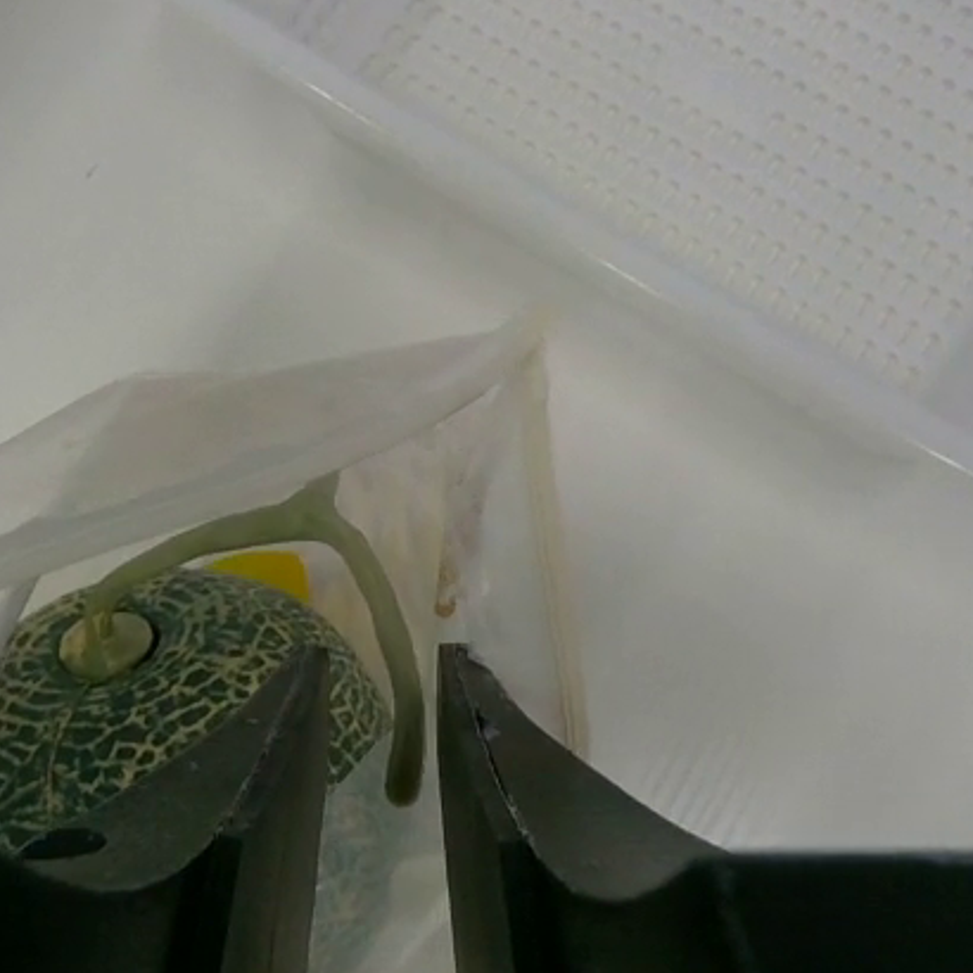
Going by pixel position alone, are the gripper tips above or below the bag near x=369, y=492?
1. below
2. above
1
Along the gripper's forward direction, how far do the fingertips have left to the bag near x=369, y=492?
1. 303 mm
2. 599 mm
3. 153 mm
3
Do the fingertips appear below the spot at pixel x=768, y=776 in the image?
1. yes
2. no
2
